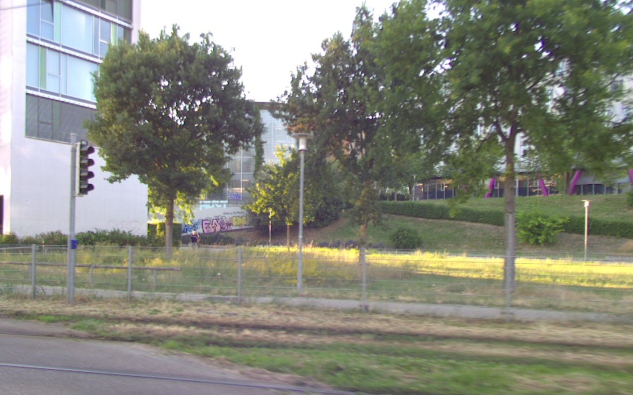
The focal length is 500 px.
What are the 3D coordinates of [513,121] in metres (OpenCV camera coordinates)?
(5.54, -2.06, 14.93)

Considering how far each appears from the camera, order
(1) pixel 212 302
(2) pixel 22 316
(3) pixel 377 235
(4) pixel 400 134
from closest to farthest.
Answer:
1. (2) pixel 22 316
2. (1) pixel 212 302
3. (4) pixel 400 134
4. (3) pixel 377 235

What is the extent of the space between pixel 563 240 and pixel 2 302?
45.8 m

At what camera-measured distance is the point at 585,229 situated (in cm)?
4596

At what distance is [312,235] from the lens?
196ft

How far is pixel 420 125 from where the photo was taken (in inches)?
609

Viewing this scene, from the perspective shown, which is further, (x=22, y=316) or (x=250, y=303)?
(x=250, y=303)

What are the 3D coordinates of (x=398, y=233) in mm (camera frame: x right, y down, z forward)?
(8046, 3558, 50598)

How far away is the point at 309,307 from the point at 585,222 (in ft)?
141

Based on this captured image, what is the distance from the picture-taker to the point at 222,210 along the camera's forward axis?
217 feet

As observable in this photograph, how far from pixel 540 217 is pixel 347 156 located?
33453 mm

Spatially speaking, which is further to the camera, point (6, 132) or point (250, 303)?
point (6, 132)

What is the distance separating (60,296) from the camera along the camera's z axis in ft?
35.6

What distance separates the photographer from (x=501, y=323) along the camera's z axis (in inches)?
349

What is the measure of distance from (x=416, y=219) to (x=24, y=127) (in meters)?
40.7

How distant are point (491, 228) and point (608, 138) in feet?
127

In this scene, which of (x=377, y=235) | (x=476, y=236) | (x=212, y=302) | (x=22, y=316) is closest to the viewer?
(x=22, y=316)

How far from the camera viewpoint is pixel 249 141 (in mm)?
24187

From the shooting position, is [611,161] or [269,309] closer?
[269,309]

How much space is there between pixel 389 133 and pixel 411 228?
3660cm

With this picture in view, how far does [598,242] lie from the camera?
1754 inches

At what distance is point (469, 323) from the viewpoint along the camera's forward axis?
28.6ft

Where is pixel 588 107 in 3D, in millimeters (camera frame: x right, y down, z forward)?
(7070, -2258, 13960)
